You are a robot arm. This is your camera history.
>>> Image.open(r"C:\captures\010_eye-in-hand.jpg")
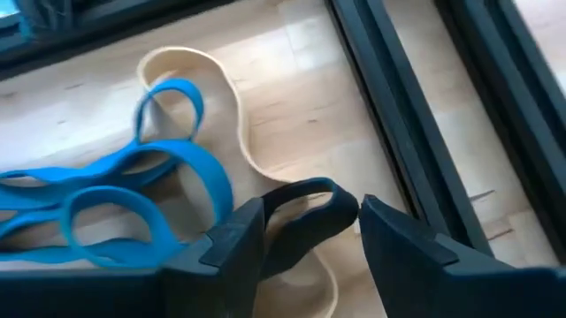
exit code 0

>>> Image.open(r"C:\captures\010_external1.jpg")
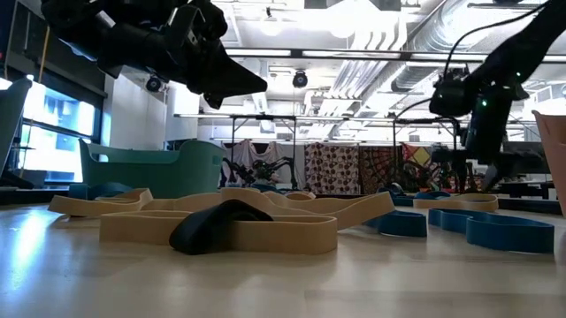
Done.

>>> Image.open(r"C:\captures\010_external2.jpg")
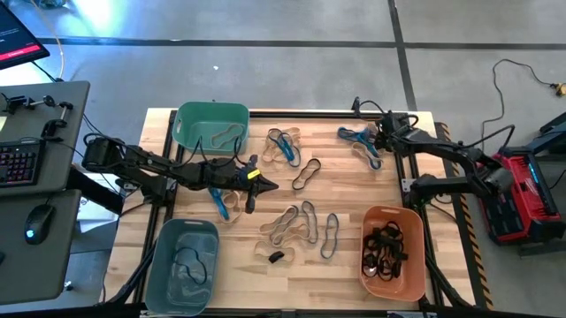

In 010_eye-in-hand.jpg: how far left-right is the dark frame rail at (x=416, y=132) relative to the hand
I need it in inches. 1.9 inches right
